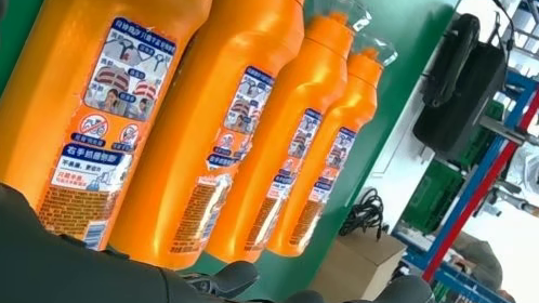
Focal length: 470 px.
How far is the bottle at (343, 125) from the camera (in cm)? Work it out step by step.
Physical span ≈ 28.9 cm
Edge pixels: (287, 256), (380, 39)
Apparent span = √((380 − 287)² + (256 − 39)²) = 236 px
Depth = focal length × physical span / apparent span = 470 × 28.9 / 236 = 57.6 cm
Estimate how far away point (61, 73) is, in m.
0.24
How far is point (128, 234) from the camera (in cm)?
35.4
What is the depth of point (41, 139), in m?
0.24
